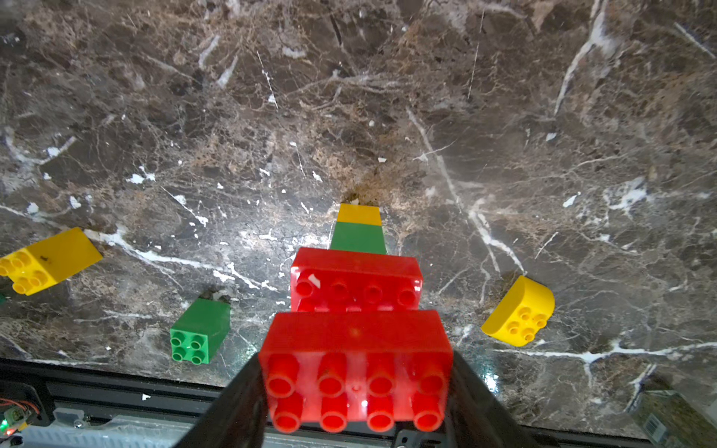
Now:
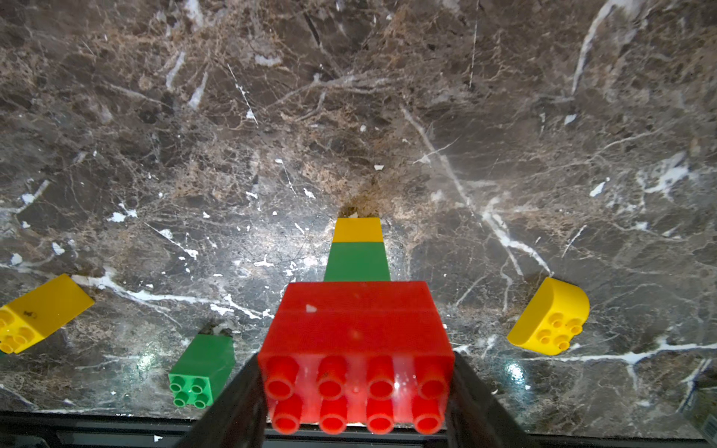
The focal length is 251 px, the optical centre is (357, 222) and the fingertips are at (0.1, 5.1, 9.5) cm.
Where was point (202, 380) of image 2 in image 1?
[201, 337]
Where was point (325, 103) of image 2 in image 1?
[340, 97]
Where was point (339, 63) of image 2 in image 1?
[356, 63]
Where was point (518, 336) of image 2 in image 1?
[491, 327]
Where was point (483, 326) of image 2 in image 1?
[461, 315]
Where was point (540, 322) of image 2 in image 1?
[510, 314]
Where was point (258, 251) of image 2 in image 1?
[264, 225]
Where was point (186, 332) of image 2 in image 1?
[186, 295]
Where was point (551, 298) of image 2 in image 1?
[522, 294]
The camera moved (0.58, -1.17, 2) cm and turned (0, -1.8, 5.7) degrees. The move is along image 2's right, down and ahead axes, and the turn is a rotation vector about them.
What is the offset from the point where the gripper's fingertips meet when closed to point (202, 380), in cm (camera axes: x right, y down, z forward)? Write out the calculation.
Match in image 1: (201, 337)
Lens distortion: small, but non-square pixels can throw off triangulation
Depth by eye ≈ 19.5 cm
Right of the camera ≈ -12.1 cm
Down from the camera ≈ 11.4 cm
Offset = (right, down, depth) - fingertips = (-12.1, 11.4, 19.5) - (0.1, 5.1, 9.5) = (-12.2, 6.3, 10.0) cm
Between the fingers? no
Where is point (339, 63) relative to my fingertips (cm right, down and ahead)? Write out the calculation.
Match in image 1: (356, 63)
Lens distortion: small
Corrected for the turn = (356, 63) rotated by (0, 1.8, -5.7) degrees = (348, 64)
Parallax in x = 348 - 339 = 9 px, too small to triangulate
Depth by eye ≈ 15.2 cm
Right of the camera ≈ -1.1 cm
Down from the camera ≈ -9.0 cm
Offset = (right, down, depth) - fingertips = (-1.1, -9.0, 15.2) - (0.1, 5.1, 9.5) = (-1.2, -14.1, 5.7) cm
Between the fingers? no
